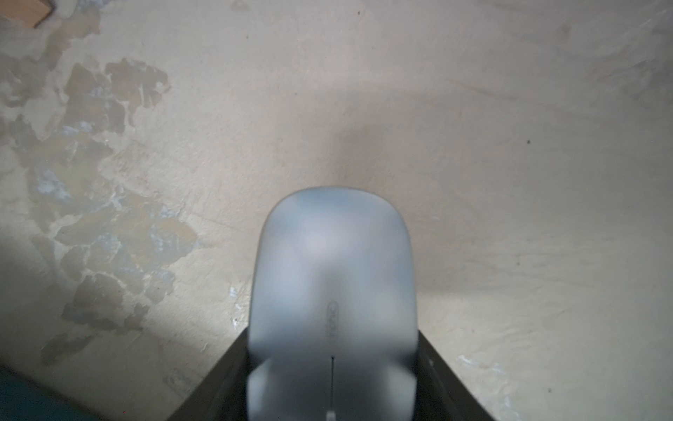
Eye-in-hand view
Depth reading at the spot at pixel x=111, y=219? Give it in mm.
~137mm
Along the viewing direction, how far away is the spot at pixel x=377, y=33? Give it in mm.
~131mm
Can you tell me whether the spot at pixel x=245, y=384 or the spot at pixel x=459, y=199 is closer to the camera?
the spot at pixel x=245, y=384
